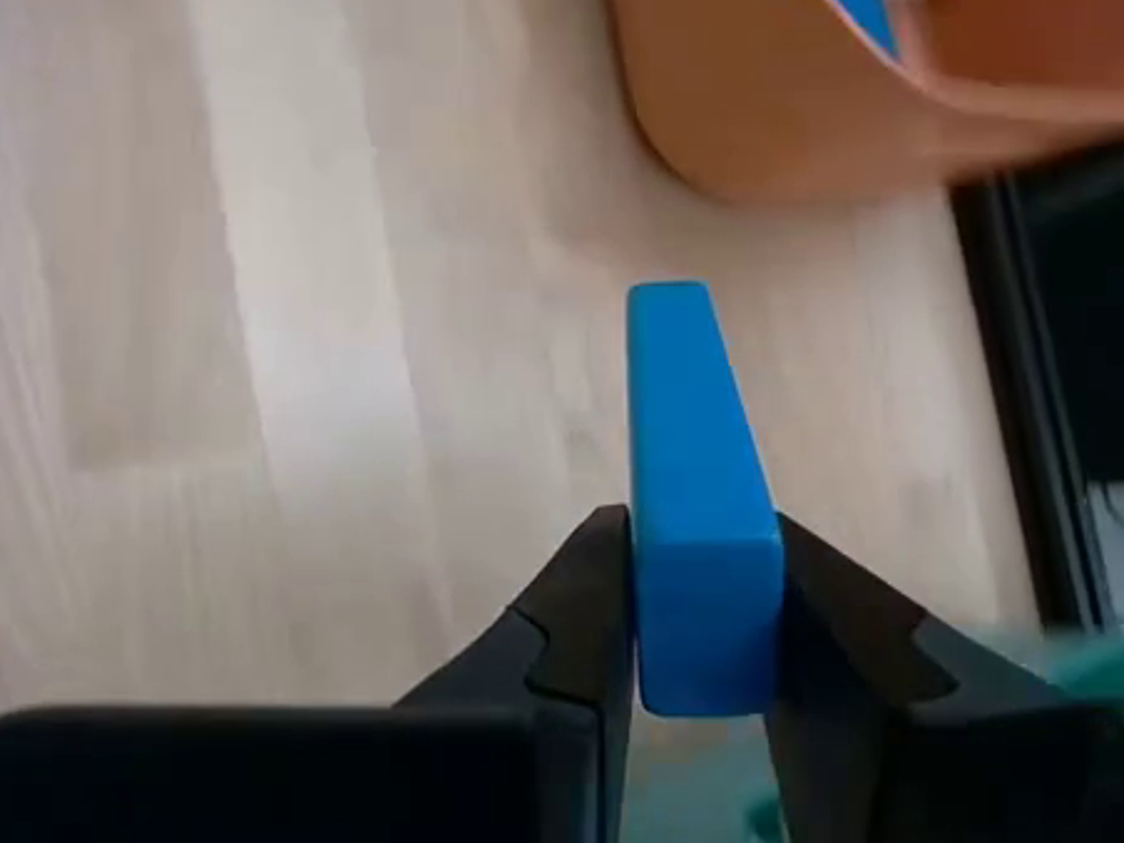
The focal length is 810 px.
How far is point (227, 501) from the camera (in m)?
0.229
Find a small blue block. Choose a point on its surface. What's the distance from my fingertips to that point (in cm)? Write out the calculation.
Where the fingertips would meet: at (692, 535), depth ≈ 10.9 cm
Small blue block: at (704, 528), depth ≈ 7.9 cm
Forward = object depth − fingertip depth = 7.9 − 10.9 = -3.0 cm
Right of the fingertips ≈ -0.2 cm
Down from the fingertips ≈ -0.6 cm
Distance = √(forward² + right² + down²) = √((-3.0)² + (-0.2)² + (-0.6)²) = 3.1 cm
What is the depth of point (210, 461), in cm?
22.9
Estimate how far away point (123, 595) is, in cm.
21.6
